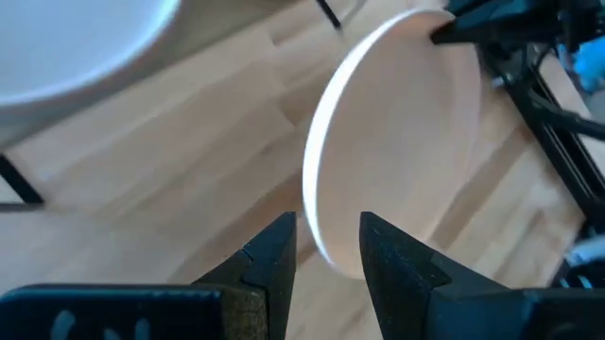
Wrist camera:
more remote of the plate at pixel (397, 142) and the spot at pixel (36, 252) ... The spot at pixel (36, 252).
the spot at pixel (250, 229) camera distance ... 332 millimetres.
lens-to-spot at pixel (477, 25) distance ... 185 millimetres.
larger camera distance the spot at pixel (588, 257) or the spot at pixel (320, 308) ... The spot at pixel (588, 257).
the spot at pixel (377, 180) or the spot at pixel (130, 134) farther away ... The spot at pixel (130, 134).
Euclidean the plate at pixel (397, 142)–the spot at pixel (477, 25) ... 87 millimetres.
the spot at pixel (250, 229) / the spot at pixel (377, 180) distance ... 168 millimetres.
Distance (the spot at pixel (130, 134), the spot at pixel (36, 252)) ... 128 millimetres.
